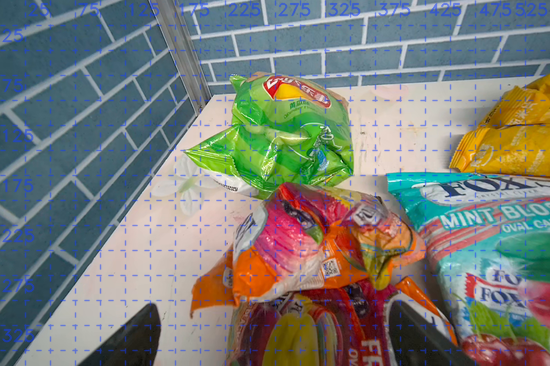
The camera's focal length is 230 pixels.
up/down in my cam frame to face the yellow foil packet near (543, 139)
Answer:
Should be up.
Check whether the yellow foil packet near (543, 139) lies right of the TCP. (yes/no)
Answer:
yes
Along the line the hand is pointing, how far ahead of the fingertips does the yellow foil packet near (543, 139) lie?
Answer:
The yellow foil packet near (543, 139) is 11.7cm ahead.
